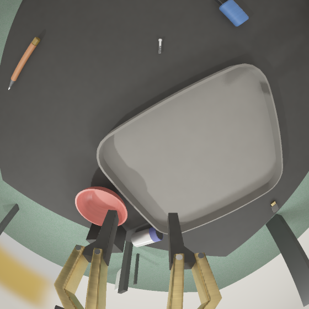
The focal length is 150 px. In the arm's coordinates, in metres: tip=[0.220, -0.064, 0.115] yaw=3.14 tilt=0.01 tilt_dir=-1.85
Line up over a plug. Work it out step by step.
Plug: at (232, 12)
Going straight down, the gripper lands at: (148, 161)
Error right in the picture ≈ 0.104 m
Error up in the picture ≈ 0.220 m
Picture right, in the arm's axes = (cos(yaw), sin(yaw)) = (cos(3.14), sin(3.14)) = (-1.000, 0.002)
Picture up, in the arm's axes = (-sin(yaw), cos(yaw)) = (-0.002, -1.000)
Move = error right × picture right + error up × picture up = 0.104 × (-1.000, 0.002) + 0.220 × (-0.002, -1.000) = (-0.104, -0.220) m
New position = tip + move = (0.220, -0.064) + (-0.104, -0.220) = (0.116, -0.284) m
Length of the move = √((-0.104)² + (-0.220)²) = 0.243 m
Already lined up (within 0.02 m)? 0.243 ≥ 0.02, so no
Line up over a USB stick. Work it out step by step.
USB stick: at (274, 206)
Going straight down, the gripper lands at: (148, 161)
Error right in the picture ≈ 0.300 m
Error up in the picture ≈ -0.119 m
Picture right, in the arm's axes = (cos(yaw), sin(yaw)) = (cos(3.14), sin(3.14)) = (-1.000, 0.002)
Picture up, in the arm's axes = (-sin(yaw), cos(yaw)) = (-0.002, -1.000)
Move = error right × picture right + error up × picture up = 0.300 × (-1.000, 0.002) + (-0.119) × (-0.002, -1.000) = (-0.300, 0.120) m
New position = tip + move = (0.220, -0.064) + (-0.300, 0.120) = (-0.080, 0.056) m
Length of the move = √((-0.300)² + 0.120²) = 0.323 m
Already lined up (within 0.02 m)? 0.323 ≥ 0.02, so no
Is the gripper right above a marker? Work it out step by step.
Marker: at (23, 60)
Going straight down, the gripper lands at: (148, 161)
Error right in the picture ≈ -0.199 m
Error up in the picture ≈ 0.174 m
Picture right, in the arm's axes = (cos(yaw), sin(yaw)) = (cos(3.14), sin(3.14)) = (-1.000, 0.002)
Picture up, in the arm's axes = (-sin(yaw), cos(yaw)) = (-0.002, -1.000)
Move = error right × picture right + error up × picture up = -0.199 × (-1.000, 0.002) + 0.174 × (-0.002, -1.000) = (0.199, -0.174) m
New position = tip + move = (0.220, -0.064) + (0.199, -0.174) = (0.419, -0.238) m
Length of the move = √(0.199² + (-0.174)²) = 0.264 m
Lined up (within 0.02 m)? 0.264 ≥ 0.02, so no
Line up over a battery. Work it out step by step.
Battery: at (146, 236)
Going straight down, the gripper lands at: (148, 161)
Error right in the picture ≈ -0.004 m
Error up in the picture ≈ -0.160 m
Picture right, in the arm's axes = (cos(yaw), sin(yaw)) = (cos(3.14), sin(3.14)) = (-1.000, 0.002)
Picture up, in the arm's axes = (-sin(yaw), cos(yaw)) = (-0.002, -1.000)
Move = error right × picture right + error up × picture up = -0.004 × (-1.000, 0.002) + (-0.160) × (-0.002, -1.000) = (0.004, 0.160) m
New position = tip + move = (0.220, -0.064) + (0.004, 0.160) = (0.224, 0.096) m
Length of the move = √(0.004² + 0.160²) = 0.160 m
Already lined up (within 0.02 m)? 0.160 ≥ 0.02, so no
